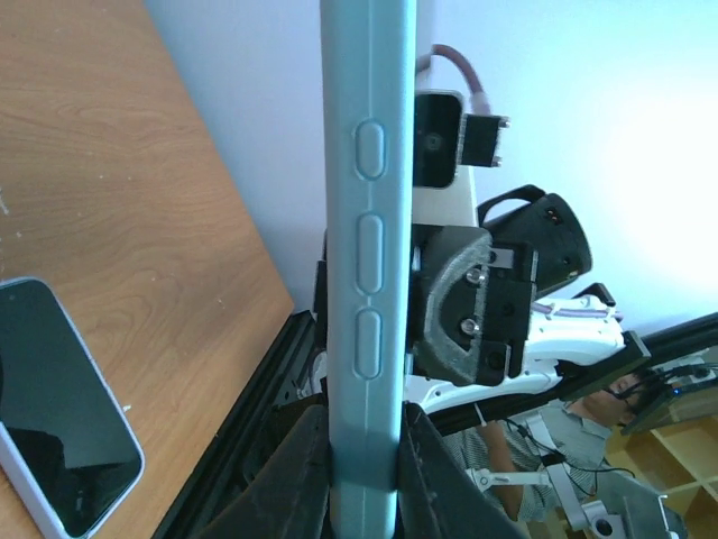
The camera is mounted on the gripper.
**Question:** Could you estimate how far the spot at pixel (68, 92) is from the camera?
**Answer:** 400 millimetres

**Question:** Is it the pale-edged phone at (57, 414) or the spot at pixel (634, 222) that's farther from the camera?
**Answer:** the spot at pixel (634, 222)

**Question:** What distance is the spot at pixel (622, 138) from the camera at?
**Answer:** 677 millimetres

